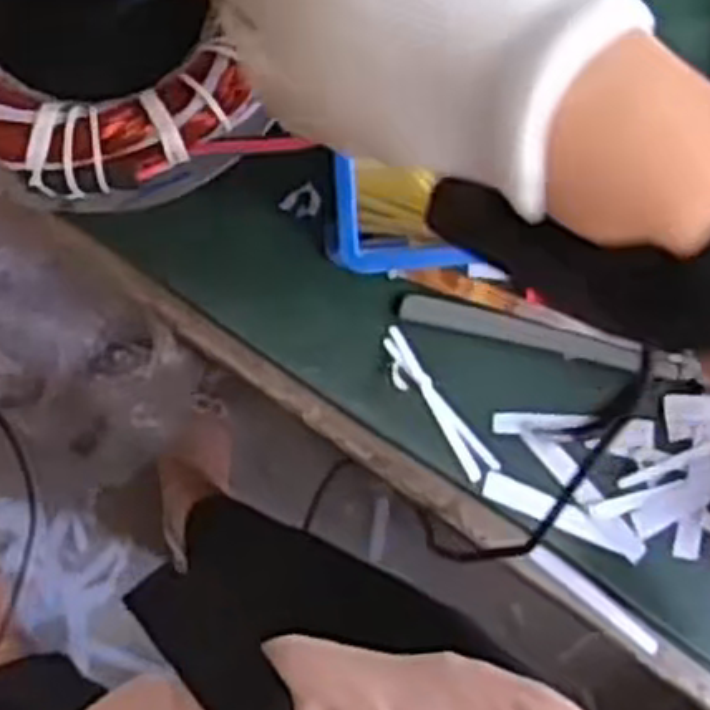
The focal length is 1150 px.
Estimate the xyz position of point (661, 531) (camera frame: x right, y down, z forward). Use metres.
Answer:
(0.146, 0.081, 0.592)

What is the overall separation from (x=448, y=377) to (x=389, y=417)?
3.6 cm

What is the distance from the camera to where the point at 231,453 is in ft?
4.30

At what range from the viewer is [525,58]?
23.7 cm

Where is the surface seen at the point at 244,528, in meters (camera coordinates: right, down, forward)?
(-0.105, 0.156, 1.111)

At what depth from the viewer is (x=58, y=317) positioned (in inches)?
39.91

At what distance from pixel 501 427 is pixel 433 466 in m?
0.04

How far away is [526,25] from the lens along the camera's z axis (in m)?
0.24

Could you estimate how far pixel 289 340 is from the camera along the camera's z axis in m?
0.54

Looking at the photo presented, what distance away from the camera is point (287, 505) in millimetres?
1314

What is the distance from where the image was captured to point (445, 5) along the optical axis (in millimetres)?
243

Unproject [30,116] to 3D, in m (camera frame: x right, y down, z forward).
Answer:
(-0.098, -0.072, 0.336)

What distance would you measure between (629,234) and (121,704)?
328 millimetres

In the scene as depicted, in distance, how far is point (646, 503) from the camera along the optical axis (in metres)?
0.59

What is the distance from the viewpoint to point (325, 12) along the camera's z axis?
0.25 metres

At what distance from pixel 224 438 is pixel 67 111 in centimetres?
98.6

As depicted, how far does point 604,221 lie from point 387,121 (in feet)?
0.17

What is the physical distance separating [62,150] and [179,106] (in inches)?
1.52
